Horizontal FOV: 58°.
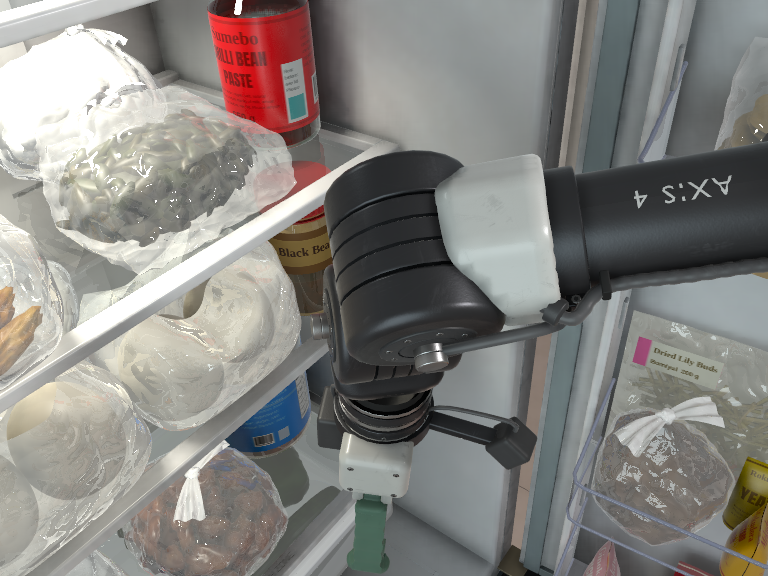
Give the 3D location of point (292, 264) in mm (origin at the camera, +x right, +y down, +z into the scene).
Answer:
(-86, -22, 644)

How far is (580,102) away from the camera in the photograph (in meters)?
2.214

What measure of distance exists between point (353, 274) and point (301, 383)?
0.578 m

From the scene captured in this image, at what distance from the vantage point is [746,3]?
0.469 meters

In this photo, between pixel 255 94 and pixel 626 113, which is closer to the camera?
pixel 626 113

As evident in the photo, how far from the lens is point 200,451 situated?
55.8 cm

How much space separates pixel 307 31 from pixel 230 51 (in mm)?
69

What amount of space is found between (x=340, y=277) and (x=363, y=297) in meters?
0.023

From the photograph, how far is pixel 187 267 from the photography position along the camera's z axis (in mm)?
492

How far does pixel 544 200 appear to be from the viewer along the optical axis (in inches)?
11.54

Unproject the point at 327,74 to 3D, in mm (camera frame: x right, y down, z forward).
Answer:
(-53, -201, 649)

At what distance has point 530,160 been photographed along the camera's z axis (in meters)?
0.313

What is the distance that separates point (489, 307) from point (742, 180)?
0.115 m

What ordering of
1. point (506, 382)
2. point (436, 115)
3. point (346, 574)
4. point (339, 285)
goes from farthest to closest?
point (346, 574)
point (506, 382)
point (436, 115)
point (339, 285)

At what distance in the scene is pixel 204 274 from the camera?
19.39 inches

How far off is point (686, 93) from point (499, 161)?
280 millimetres

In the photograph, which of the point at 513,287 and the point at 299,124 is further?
the point at 299,124

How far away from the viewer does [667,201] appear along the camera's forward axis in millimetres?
288

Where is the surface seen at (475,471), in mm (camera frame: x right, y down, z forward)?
(111, 222, 833)

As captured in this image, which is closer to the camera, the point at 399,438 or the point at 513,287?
the point at 513,287

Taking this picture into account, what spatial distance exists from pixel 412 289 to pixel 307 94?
375 millimetres

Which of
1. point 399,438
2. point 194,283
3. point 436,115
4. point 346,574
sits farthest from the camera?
point 346,574

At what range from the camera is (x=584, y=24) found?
81.81 inches
